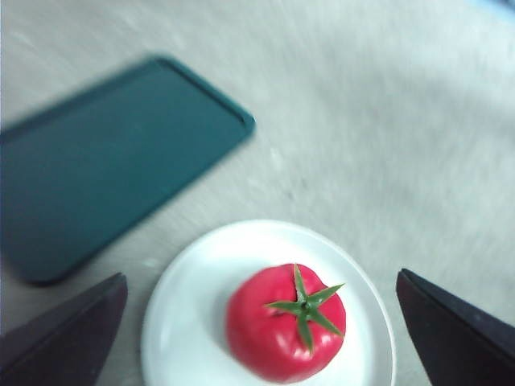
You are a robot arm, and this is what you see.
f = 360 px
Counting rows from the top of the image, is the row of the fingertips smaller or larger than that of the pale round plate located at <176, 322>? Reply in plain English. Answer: The row number is smaller for the fingertips.
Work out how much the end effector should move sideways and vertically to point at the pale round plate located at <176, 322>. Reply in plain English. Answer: The offset is 2.6 in to the left and 4.6 in down.
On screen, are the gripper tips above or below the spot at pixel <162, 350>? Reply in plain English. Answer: In the image, the gripper tips are above the spot at pixel <162, 350>.
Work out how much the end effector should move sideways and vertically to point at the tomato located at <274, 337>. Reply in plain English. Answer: The offset is 0.2 in to the right and 3.6 in down.
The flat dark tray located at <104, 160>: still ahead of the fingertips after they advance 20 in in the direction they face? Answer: Nope
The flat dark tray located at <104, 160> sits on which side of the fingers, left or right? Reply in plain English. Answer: It's left for the flat dark tray located at <104, 160>.
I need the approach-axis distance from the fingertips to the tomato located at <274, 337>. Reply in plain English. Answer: Approx. 3.0 in.
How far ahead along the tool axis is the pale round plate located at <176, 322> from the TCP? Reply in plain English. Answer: 4.7 in more.
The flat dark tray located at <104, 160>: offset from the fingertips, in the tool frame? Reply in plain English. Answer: The fingertips will meet the flat dark tray located at <104, 160> after a gripper-frame move of 6.0 in to the left, 0.9 in down and 9.2 in forward.
